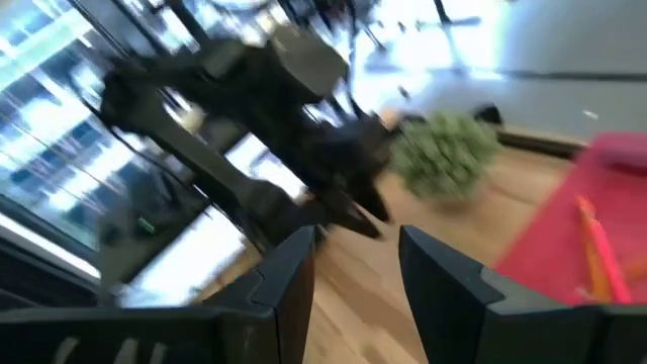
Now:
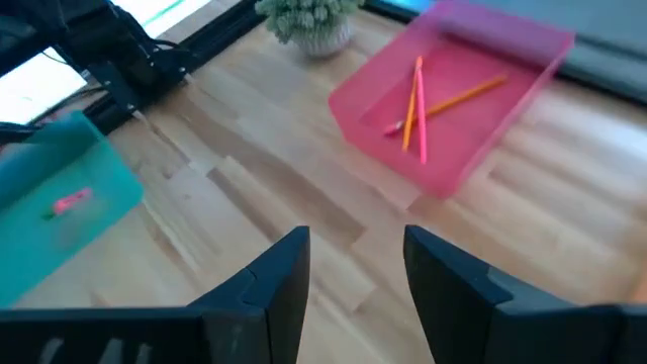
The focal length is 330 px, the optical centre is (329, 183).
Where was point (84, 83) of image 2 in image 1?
[240, 244]
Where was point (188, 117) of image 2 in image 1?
[332, 279]
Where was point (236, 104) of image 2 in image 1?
[378, 264]
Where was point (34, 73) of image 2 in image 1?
[201, 237]
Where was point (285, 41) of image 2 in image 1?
[421, 198]
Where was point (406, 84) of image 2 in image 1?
[576, 232]
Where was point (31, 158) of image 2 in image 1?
hidden
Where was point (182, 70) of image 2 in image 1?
[321, 228]
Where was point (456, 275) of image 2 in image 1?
on the gripper
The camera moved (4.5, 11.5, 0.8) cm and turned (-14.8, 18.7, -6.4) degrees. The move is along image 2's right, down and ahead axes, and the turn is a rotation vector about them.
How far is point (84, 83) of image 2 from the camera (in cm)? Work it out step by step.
In image 1: (240, 244)
Lens distortion: small
Without the rotation = (240, 244) rotated by (14.8, -18.7, 6.4) degrees = (107, 142)
Shift in y = 142 - 83 = 59 px
Pixels from centre = 142 - 183 = -41 px
Depth = (focal length · move down - pixels from centre · move ahead) / shift = (330 · 11.5 - (-41) · 0.8) / 59 = (3795 - (-32.8)) / 59 = 3827.8 / 59 = 64.9 cm
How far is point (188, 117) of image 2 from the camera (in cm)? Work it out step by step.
In image 1: (332, 279)
Lens distortion: small
Without the rotation = (332, 279) rotated by (14.8, -18.7, 6.4) degrees = (216, 187)
Shift in y = 187 - 117 = 70 px
Pixels from centre = 187 - 183 = 4 px
Depth = (focal length · move down - pixels from centre · move ahead) / shift = (330 · 11.5 - 4 · 0.8) / 70 = (3795 - 3.2) / 70 = 3791.8 / 70 = 54.2 cm
